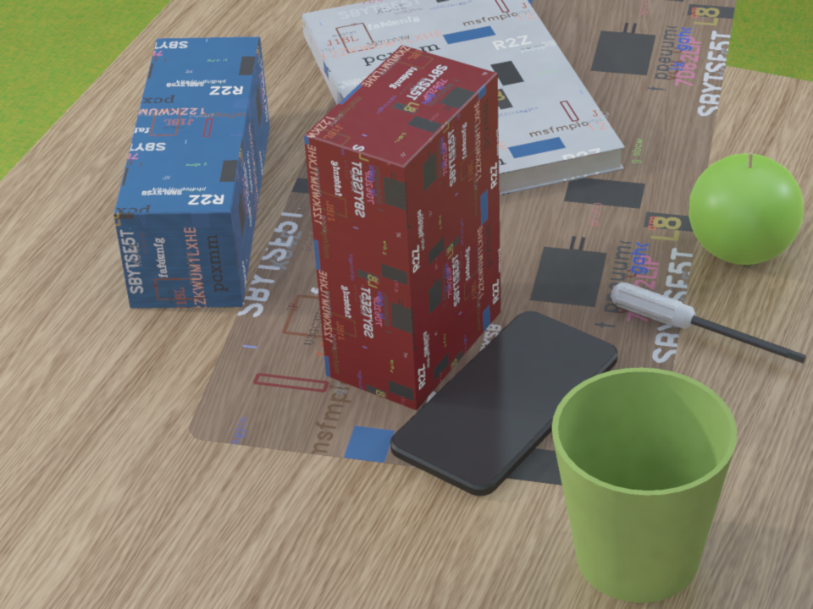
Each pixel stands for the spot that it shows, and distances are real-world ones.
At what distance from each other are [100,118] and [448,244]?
0.377 metres

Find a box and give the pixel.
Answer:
(406, 223)

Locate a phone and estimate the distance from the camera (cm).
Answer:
(500, 403), 111.2 cm

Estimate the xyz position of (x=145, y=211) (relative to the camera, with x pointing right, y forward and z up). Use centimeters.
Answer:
(-15.5, 115.5, 5.5)

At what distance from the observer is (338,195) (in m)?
1.050

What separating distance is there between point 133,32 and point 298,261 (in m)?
1.524

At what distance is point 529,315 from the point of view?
1.170m

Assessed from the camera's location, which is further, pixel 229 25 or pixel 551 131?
pixel 229 25

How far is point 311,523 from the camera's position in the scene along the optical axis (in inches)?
41.65

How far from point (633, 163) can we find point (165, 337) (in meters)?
0.338

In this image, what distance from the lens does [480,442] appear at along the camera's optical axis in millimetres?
1088

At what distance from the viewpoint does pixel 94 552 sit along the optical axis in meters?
1.048

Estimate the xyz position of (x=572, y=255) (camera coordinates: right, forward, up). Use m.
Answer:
(0.104, 1.225, 0.031)

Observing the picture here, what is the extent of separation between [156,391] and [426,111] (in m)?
0.241

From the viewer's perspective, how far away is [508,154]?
1280 millimetres

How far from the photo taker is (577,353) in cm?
114.2

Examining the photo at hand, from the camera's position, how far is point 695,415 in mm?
1001

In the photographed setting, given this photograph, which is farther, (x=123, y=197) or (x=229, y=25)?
(x=229, y=25)

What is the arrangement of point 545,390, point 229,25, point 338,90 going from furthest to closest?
point 229,25 → point 338,90 → point 545,390
